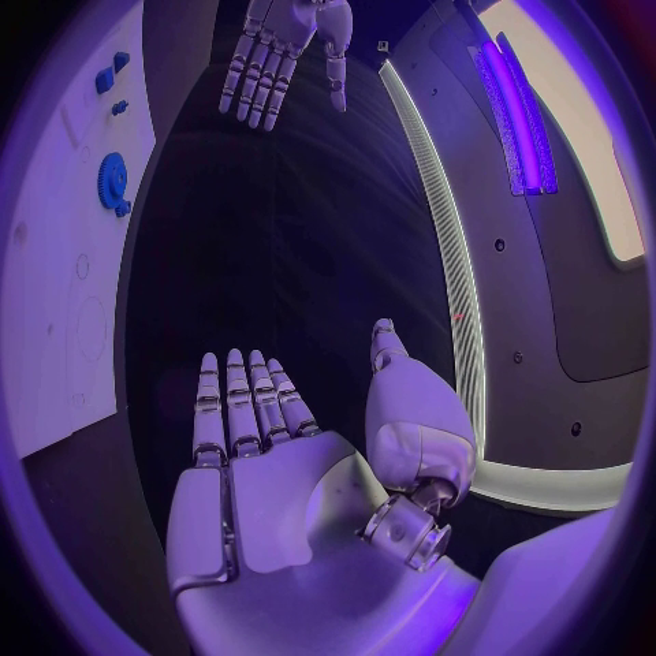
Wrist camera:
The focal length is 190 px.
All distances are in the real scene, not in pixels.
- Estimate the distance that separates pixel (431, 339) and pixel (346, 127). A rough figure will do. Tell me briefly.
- Looks like 1.35m.
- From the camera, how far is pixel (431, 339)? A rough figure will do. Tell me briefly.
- Approximately 1.13m.
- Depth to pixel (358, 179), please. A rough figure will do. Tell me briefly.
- 0.96m or so.
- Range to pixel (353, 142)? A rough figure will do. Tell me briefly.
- Around 1.03m.
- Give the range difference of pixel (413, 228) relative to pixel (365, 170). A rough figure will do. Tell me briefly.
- 0.21m more distance.
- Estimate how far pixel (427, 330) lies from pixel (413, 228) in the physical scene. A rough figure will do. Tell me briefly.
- Looks like 0.64m.
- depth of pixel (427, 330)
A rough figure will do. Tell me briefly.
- Its depth is about 1.12m.
